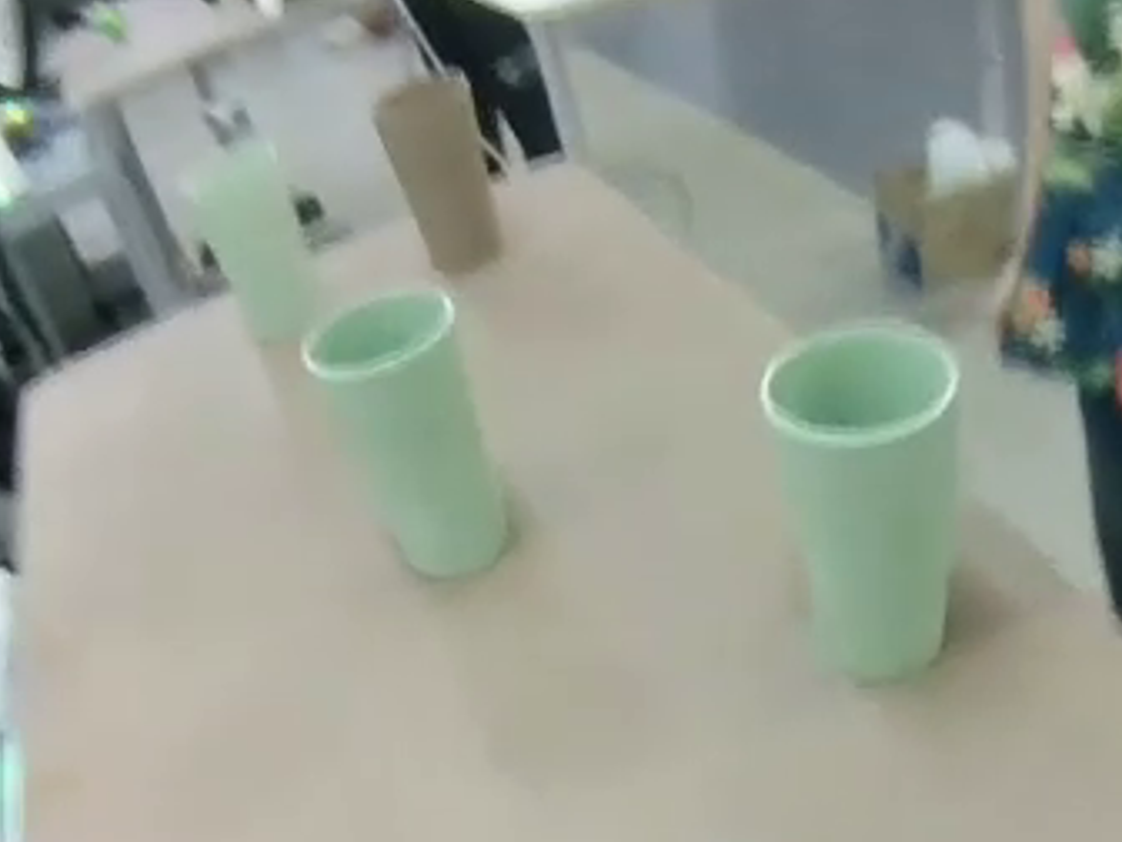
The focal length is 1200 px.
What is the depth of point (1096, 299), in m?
0.772
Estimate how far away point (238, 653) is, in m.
0.730
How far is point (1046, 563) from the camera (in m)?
0.632
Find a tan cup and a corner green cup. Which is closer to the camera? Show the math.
Tan cup: pixel (425, 121), depth ≈ 93.7 cm
Corner green cup: pixel (856, 399), depth ≈ 56.4 cm
Comparison: 56.4 < 93.7
Closer: corner green cup
